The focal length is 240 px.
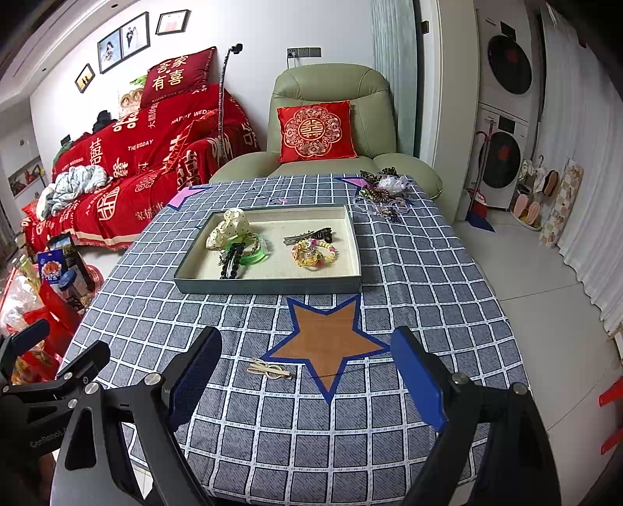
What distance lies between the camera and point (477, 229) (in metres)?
1.410

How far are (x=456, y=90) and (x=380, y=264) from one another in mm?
1239

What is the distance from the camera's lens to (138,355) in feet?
0.897

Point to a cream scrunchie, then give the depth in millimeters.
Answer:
(230, 226), 414 millimeters

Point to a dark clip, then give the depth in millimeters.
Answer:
(308, 236), 443 millimeters

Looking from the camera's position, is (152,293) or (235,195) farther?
(235,195)

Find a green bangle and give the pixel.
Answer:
(255, 253)

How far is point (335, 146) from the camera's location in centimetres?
111.2

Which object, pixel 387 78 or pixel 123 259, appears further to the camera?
pixel 387 78

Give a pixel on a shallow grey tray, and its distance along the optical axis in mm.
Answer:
(269,287), 340 mm

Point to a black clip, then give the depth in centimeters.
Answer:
(231,265), 38.1 centimeters

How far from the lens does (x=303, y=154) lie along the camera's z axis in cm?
113.9

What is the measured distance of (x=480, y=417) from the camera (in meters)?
0.054

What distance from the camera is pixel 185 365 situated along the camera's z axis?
0.262 feet

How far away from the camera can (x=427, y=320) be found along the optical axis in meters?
0.295

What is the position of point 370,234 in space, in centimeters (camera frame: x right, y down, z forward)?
(12.6, -6.1, 45.0)

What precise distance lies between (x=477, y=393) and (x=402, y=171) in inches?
39.49

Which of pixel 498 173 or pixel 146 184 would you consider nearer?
pixel 146 184

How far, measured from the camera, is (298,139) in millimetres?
1130

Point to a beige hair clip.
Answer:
(270, 369)

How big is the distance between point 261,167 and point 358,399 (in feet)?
3.439

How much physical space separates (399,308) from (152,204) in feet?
4.547

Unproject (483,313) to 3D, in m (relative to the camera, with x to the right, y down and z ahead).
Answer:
(0.274, 0.073, 0.289)
